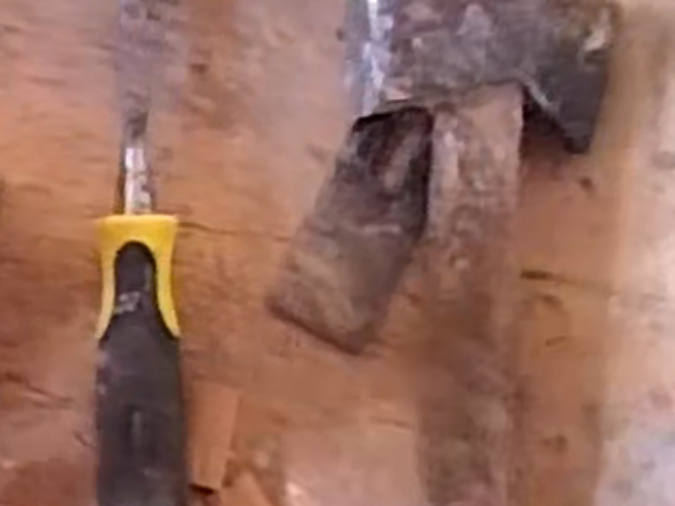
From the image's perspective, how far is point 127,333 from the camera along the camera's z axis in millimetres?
448

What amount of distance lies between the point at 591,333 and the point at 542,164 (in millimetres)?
63

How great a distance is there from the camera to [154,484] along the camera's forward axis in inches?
17.63

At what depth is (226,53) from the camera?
19.08 inches

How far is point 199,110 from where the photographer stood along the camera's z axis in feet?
1.579

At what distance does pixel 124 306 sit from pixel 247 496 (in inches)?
3.31

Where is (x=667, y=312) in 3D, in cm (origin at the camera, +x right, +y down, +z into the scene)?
(11.3, 2.2, 50.0)

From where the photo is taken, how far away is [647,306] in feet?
1.644

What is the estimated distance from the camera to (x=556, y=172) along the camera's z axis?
0.499 metres

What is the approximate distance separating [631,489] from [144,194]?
0.660 feet

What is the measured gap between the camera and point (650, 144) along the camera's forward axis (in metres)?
0.502

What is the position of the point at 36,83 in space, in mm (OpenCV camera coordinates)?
(-108, -62, 475)

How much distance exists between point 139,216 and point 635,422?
0.191m

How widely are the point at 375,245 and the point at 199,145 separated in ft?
0.234

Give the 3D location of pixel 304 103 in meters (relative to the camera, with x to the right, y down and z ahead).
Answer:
(-0.013, -0.053, 0.485)

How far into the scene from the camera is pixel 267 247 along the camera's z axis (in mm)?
479

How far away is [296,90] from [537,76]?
0.082 m

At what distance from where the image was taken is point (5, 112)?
0.475 meters
